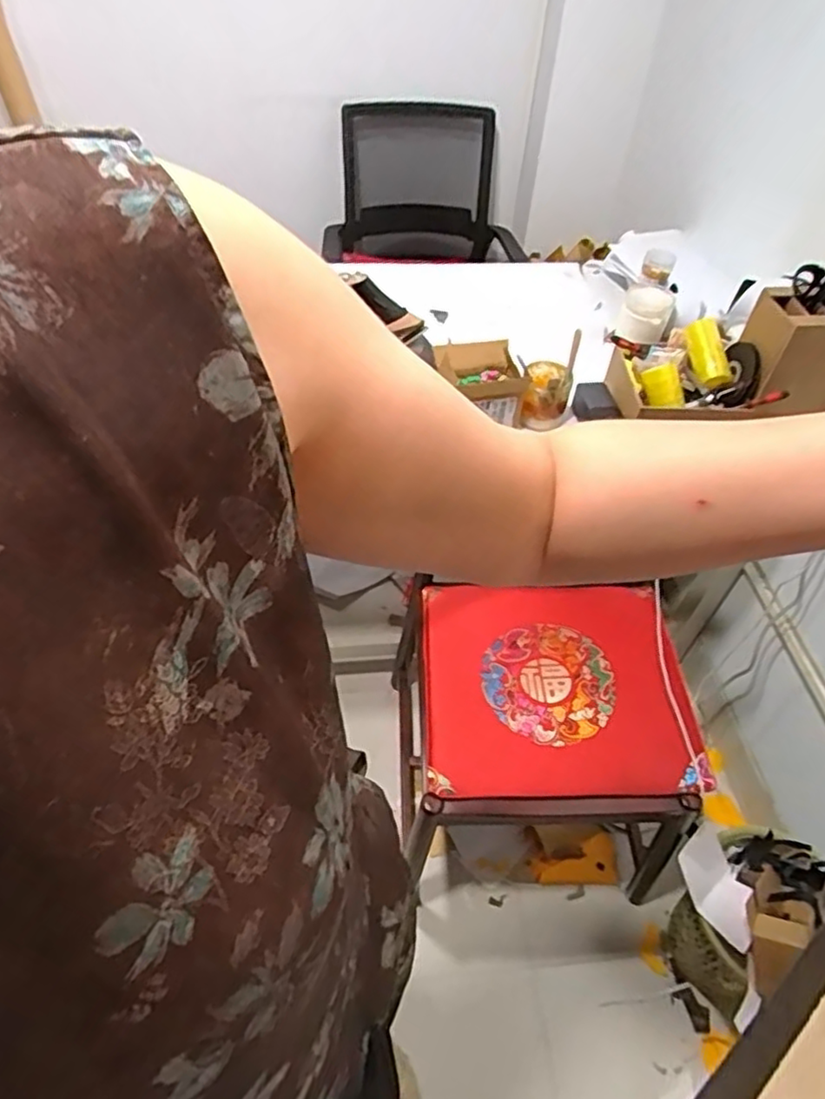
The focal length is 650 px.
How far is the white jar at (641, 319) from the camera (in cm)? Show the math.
Edge pixels: (653, 286), (636, 345)
Physical span ≈ 11.3 cm
Apparent span = sqrt((653 - 636)^2 + (345 - 286)^2) = 61 px
Distance from the camera = focal length * physical span / apparent span = 650 * 11.3 / 61 = 120.4 cm
